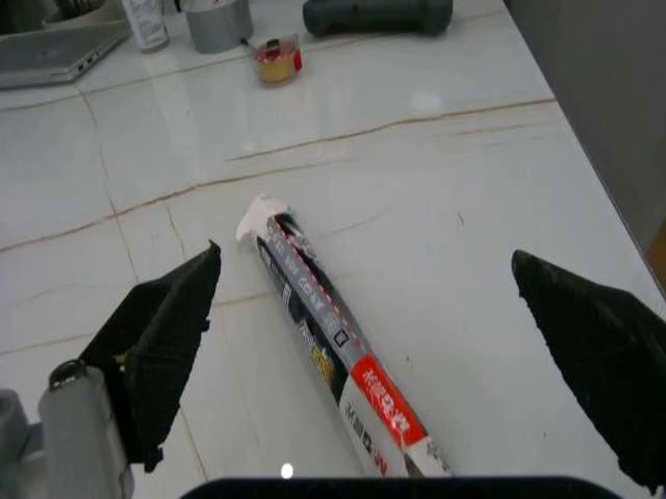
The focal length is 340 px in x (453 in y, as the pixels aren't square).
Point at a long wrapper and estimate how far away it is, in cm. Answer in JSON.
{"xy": [393, 446], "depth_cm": 14.6}
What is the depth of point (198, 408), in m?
0.20
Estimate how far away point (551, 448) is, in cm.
16.4
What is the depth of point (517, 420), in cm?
17.4
